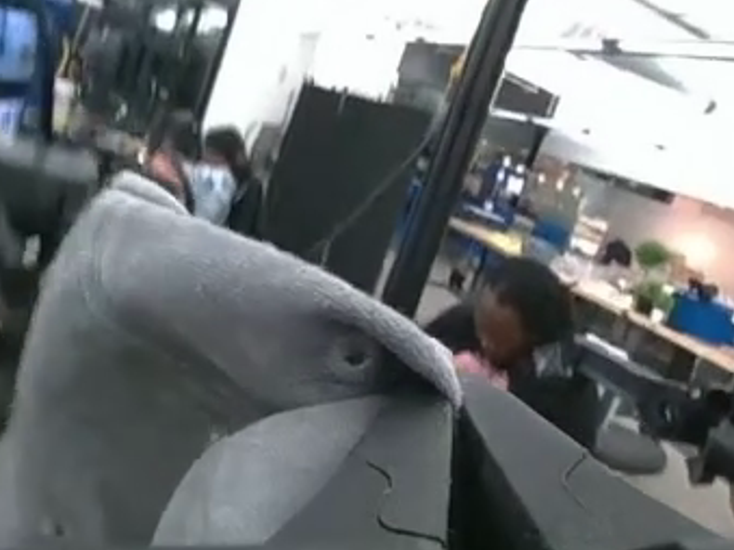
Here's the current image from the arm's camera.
Distance of the spot at column 286, row 373 from the lens? Answer in a sentence.
Looking through the camera, the spot at column 286, row 373 is about 0.11 metres away.
Can you tell how much farther the camera is from the spot at column 351, row 189 than from the spot at column 494, row 295? Answer in a sentence.
Seen from the camera, the spot at column 351, row 189 lies further off than the spot at column 494, row 295 by about 3.60 metres.
depth from camera for the spot at column 364, row 57
Answer in a sentence.
The depth at the spot at column 364, row 57 is 5.31 metres.
Please verify whether the lens is less than 10 metres from the spot at column 555, row 165. Write 1 for yes and 0 for no.
1
What's the distance from my viewpoint to the spot at column 466, row 100? Answer in a sentence.
Looking through the camera, the spot at column 466, row 100 is about 0.75 metres away.
